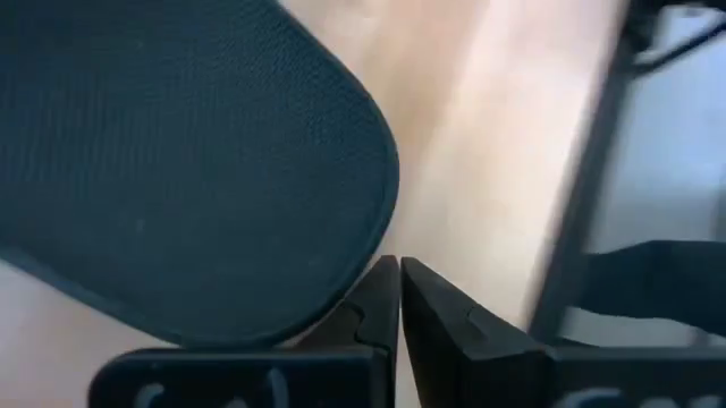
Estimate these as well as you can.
The distance between the camera and the point at <169, 238> comes out to 10 cm.
The camera sees the point at <53, 279> at a depth of 9 cm.
The estimated depth of the point at <484, 36> from the camera is 14 cm.
Taking depth into account, the point at <7, 198> and the point at <169, 238> are 4 cm apart.
The point at <614, 119> is at a depth of 16 cm.
In camera coordinates, the point at <65, 187> has a depth of 9 cm.
The point at <7, 198> sits 9 cm from the camera.
The range from the camera to the point at <243, 270> is 11 cm.
